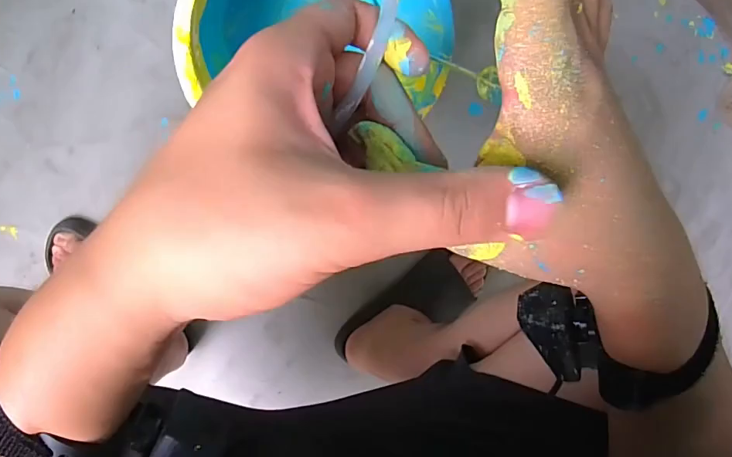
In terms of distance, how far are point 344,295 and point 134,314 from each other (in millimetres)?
589

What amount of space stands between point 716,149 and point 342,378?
85.5cm

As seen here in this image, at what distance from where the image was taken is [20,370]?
4.83 inches

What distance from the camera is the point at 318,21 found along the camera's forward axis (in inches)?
5.92

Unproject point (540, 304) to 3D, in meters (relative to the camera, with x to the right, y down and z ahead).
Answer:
(0.094, 0.039, 0.239)

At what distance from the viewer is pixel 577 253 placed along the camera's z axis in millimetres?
152

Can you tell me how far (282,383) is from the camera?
0.766 m

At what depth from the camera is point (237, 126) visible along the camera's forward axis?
12.9 centimetres

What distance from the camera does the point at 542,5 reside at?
124mm

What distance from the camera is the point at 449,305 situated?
690 mm

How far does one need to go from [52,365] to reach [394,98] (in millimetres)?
155

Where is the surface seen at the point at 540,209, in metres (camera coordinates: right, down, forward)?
(0.049, -0.006, 0.128)

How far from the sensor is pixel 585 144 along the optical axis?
14.1cm

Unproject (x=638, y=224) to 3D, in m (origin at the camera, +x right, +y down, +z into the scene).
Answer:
(0.098, -0.002, 0.149)

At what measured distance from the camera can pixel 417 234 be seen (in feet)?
0.406
